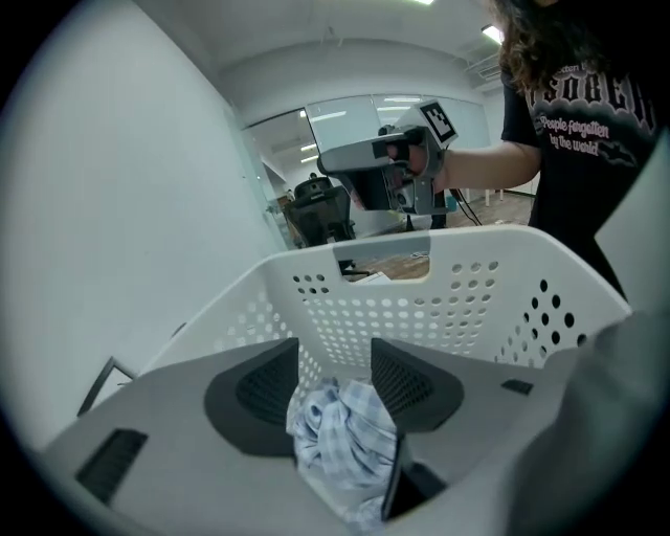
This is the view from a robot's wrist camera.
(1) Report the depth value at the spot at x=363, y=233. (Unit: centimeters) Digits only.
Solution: 277.1
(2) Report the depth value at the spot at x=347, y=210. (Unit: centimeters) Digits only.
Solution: 124.5
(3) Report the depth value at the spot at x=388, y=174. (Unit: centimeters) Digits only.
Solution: 19.8
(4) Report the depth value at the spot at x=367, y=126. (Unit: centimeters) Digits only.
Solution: 201.6
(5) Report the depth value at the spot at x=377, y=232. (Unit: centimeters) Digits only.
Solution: 280.9
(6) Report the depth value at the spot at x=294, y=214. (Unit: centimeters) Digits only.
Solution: 113.6
